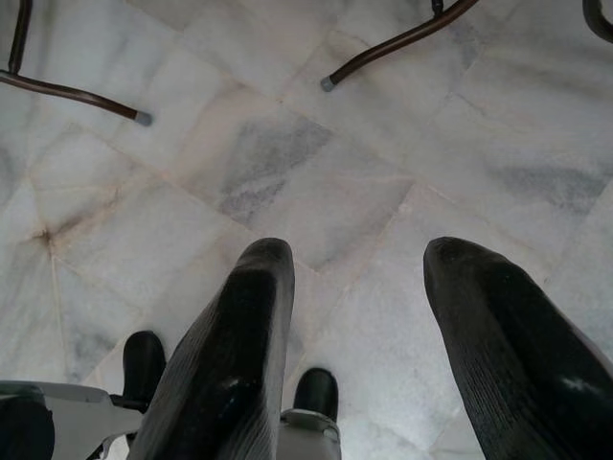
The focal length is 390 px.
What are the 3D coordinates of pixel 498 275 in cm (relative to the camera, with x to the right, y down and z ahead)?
(3.5, 0.9, 7.1)

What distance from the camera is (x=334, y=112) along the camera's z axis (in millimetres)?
774

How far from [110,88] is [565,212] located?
3.096ft

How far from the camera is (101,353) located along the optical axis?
699 millimetres

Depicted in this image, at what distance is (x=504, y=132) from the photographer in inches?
28.89

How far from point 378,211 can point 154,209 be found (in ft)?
1.416

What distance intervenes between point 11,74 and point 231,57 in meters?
0.405

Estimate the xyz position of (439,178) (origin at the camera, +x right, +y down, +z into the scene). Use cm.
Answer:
(24.4, -9.1, 72.0)

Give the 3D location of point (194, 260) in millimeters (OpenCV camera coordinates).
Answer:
(-211, 61, 725)

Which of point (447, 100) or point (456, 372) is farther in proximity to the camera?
point (447, 100)

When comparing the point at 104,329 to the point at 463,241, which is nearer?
the point at 463,241

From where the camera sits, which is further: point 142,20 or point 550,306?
point 142,20

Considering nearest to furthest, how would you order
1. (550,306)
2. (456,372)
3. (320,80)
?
(550,306) < (456,372) < (320,80)

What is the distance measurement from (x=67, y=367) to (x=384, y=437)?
570mm

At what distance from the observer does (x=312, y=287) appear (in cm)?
69.2

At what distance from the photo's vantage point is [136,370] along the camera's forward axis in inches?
24.98

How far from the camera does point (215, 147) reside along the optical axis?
77.8cm

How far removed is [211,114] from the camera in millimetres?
799

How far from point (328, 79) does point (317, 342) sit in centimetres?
50.5

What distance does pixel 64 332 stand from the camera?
0.715 metres

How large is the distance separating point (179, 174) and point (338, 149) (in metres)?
0.319

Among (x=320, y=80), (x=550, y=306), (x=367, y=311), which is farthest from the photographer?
(x=320, y=80)

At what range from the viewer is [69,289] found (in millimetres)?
733
